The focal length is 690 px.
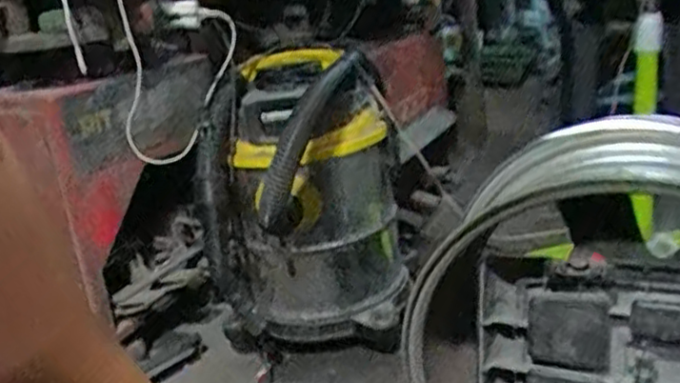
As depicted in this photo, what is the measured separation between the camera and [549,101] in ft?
9.11

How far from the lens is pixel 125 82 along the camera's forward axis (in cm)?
109.7

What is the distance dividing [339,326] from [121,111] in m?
0.51

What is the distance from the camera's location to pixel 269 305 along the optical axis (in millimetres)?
1181

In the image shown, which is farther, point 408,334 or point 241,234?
point 241,234

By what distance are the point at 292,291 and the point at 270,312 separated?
5.3 centimetres

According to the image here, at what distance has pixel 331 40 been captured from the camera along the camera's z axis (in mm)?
1363

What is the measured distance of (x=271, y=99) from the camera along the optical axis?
1.10m

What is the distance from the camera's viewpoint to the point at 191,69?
1.29 m

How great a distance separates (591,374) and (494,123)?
5.774 ft

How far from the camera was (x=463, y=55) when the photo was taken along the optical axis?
248.2cm

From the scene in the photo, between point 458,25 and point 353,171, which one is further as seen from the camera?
point 458,25

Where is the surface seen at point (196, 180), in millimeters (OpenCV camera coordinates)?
(-218, -17, 1049)

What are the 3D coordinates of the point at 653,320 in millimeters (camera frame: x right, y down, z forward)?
(265, 109, 585)

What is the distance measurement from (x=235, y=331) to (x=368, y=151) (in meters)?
0.39

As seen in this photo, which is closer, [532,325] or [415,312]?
[532,325]

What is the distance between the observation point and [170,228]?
1.37 meters

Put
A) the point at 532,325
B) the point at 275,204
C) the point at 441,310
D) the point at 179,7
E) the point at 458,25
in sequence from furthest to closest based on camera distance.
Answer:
the point at 458,25 > the point at 179,7 > the point at 275,204 > the point at 441,310 > the point at 532,325

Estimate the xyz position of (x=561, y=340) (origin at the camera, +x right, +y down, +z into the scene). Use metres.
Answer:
(0.198, 0.133, 0.618)

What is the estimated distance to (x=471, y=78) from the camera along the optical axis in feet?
8.10

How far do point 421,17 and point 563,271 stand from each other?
4.583 ft

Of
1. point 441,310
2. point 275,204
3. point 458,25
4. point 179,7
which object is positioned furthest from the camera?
point 458,25

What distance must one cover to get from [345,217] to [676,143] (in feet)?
2.04
